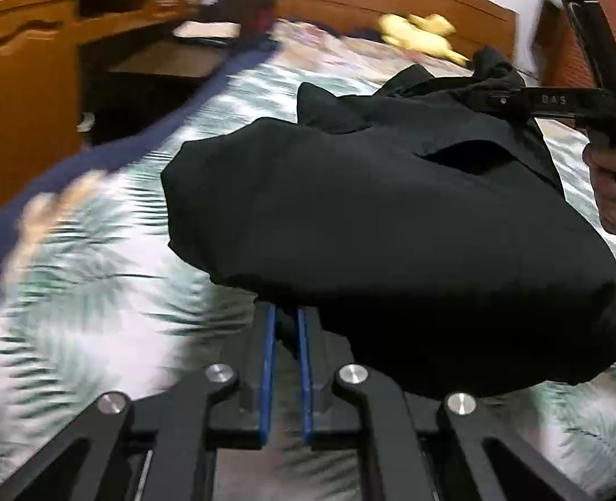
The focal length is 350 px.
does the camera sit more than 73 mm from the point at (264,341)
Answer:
yes
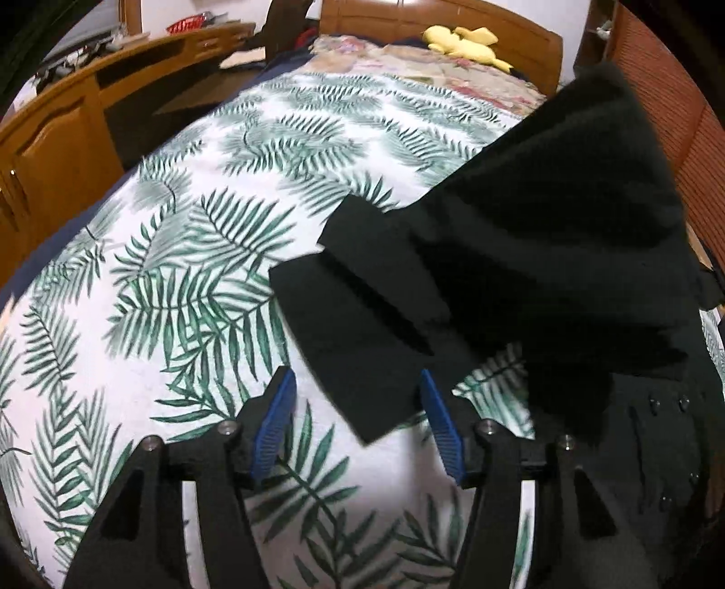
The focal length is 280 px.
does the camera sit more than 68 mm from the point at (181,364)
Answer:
yes
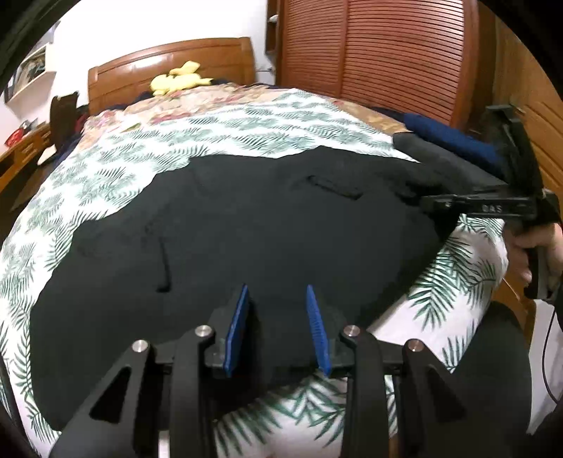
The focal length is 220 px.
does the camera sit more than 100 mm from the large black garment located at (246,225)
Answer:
yes
